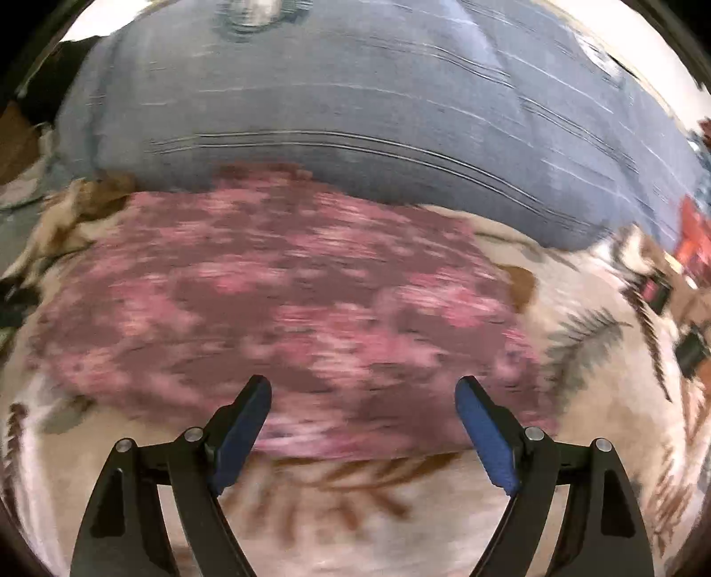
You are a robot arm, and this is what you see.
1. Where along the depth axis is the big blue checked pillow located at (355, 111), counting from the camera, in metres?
0.261 metres
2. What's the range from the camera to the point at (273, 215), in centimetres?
25.3 centimetres
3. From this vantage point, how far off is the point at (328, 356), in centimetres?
14.9 centimetres
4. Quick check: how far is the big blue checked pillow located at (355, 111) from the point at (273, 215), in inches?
6.2 inches
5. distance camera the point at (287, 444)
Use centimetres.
11.6 centimetres
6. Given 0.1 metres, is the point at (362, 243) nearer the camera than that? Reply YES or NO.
NO
